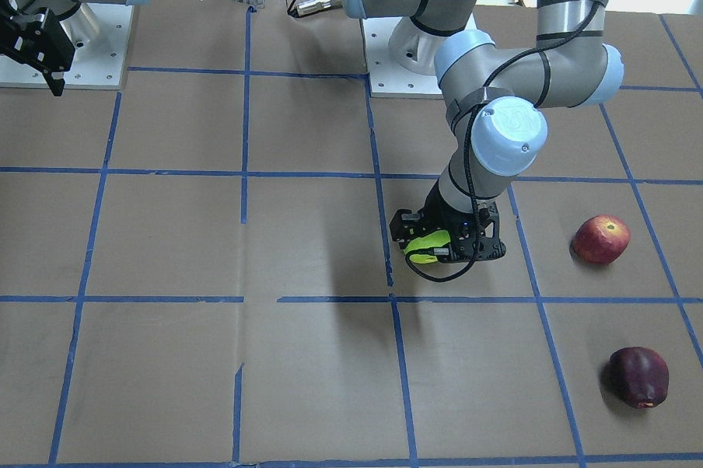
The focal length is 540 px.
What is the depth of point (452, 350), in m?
0.829
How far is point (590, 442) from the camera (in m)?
0.770
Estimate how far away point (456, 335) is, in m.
0.837
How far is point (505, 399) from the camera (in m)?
0.795
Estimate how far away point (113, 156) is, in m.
0.980
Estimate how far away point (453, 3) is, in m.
0.964
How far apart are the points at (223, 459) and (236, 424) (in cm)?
4.9
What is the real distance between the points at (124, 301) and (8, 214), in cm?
26.2
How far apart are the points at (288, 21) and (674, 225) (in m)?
0.833
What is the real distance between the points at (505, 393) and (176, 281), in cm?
52.7
